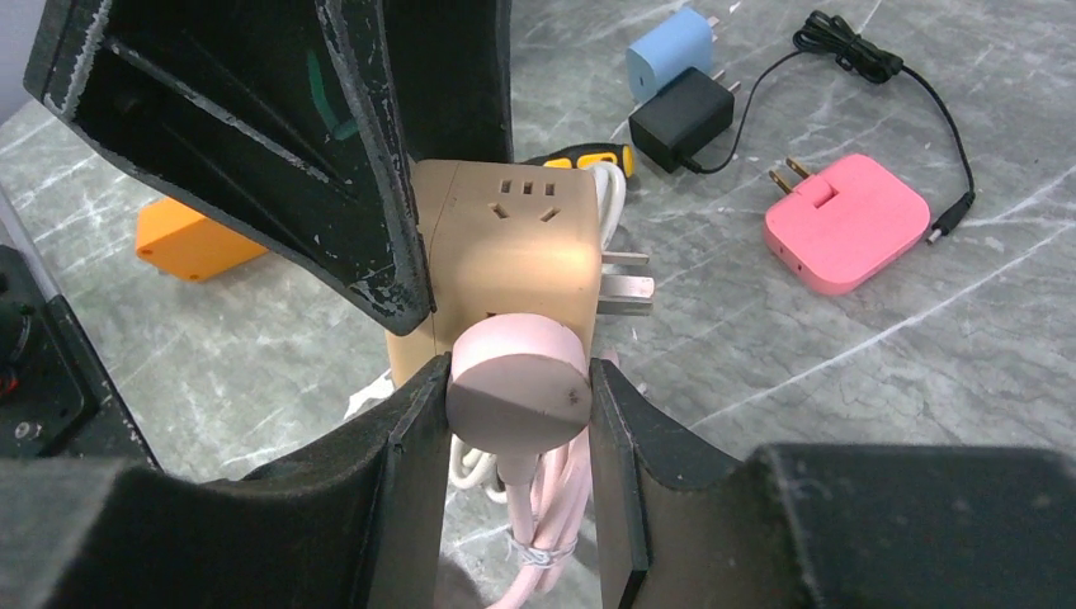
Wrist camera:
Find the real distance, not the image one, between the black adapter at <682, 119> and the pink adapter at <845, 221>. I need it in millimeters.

My estimate is 100 mm.

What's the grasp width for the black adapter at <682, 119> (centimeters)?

Just about 4 cm.

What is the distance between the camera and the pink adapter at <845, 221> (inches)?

11 in from the camera.

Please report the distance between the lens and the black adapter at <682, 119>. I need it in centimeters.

Looks like 30 cm.

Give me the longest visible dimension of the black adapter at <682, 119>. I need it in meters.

It's about 0.06 m long.

